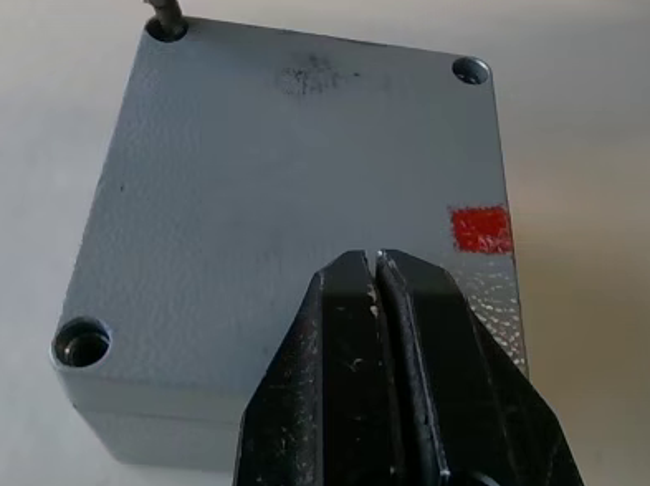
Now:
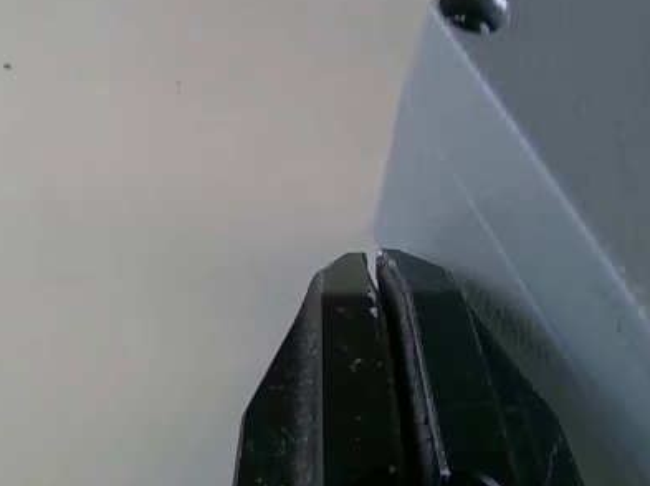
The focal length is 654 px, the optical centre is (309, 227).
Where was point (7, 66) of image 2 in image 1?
out of view
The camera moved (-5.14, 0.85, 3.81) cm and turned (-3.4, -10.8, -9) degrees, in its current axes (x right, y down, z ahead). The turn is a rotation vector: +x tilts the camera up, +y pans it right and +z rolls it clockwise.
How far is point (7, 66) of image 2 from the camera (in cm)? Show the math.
Match in image 1: out of view, so can't triangulate
Estimated depth ~ 13.1 cm
